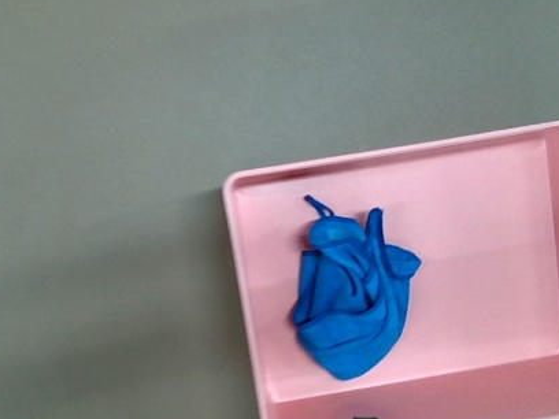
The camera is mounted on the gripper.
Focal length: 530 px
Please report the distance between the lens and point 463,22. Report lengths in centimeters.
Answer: It's 50.0cm away.
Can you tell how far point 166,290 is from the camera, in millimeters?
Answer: The camera is 490mm from point 166,290.
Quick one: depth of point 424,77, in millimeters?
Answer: I'd say 500mm.
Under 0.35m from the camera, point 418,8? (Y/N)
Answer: N.
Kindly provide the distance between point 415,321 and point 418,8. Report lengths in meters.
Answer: 0.288m or so.
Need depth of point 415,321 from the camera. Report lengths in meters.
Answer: The depth is 0.521m.
